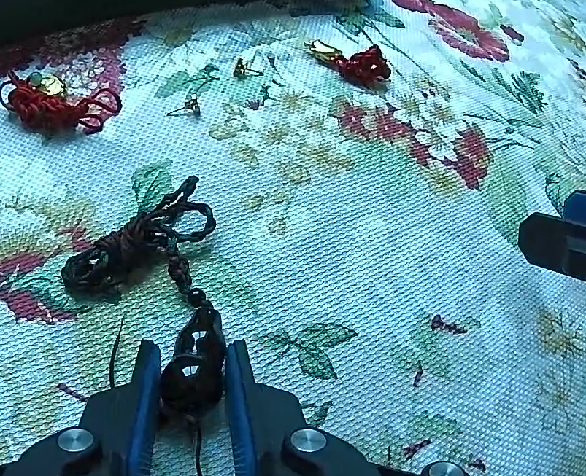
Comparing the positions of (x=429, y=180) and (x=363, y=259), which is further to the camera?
(x=429, y=180)

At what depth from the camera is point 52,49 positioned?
0.608 feet

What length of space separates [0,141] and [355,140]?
0.487ft

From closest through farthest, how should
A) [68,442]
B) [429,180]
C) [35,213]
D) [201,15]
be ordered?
[68,442], [35,213], [429,180], [201,15]

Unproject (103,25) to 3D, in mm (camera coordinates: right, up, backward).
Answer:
(-93, 112, -201)

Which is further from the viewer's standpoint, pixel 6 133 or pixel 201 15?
pixel 201 15

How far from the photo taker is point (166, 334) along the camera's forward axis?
0.130 m

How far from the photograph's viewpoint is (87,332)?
0.408ft

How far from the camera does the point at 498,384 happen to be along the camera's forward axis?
0.472 feet

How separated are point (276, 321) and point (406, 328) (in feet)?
0.148

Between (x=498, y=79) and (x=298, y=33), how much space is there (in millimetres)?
125

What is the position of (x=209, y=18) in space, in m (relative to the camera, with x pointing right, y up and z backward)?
(-0.040, 0.117, -0.216)

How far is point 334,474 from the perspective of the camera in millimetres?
71

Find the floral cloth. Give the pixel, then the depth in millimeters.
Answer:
[377,227], 166 millimeters

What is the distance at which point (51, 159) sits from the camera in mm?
153

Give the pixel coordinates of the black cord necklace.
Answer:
(136,248)

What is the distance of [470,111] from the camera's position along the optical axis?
217mm

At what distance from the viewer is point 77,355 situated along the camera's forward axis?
12.0 centimetres

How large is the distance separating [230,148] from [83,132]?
60 millimetres
